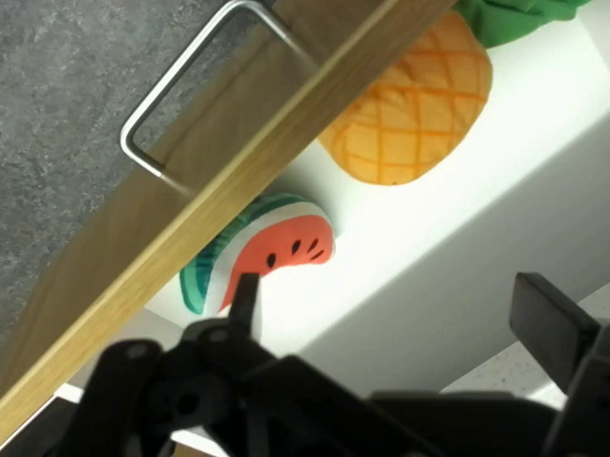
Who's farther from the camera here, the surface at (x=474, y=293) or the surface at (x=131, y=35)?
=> surface at (x=131, y=35)
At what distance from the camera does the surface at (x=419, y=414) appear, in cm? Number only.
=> 9.1
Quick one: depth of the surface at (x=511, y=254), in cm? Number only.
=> 40.4
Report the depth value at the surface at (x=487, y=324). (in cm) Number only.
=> 43.8
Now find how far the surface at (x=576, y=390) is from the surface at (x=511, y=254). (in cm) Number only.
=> 33.8
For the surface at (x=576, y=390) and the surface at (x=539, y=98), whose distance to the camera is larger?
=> surface at (x=539, y=98)
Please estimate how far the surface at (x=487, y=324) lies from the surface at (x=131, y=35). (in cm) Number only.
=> 88.1
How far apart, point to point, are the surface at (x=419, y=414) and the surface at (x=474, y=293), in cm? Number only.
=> 35.6
